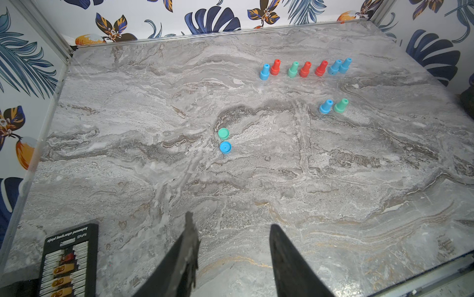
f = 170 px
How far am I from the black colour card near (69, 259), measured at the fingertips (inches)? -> 12.5 in
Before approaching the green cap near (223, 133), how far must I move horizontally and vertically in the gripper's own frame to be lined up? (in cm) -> 2.3 cm to the left, then 7.5 cm down
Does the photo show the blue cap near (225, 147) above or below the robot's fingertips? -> above
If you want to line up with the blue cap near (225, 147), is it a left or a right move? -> left
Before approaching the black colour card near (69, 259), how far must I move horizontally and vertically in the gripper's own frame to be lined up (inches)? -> 9.8 in to the left, then 7.0 in down
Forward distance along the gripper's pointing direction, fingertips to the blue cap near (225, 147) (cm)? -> 26.4 cm
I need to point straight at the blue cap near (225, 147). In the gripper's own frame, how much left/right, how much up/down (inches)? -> 0.7 in to the left, then 3.7 in down
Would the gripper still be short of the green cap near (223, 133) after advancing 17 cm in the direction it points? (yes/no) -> yes
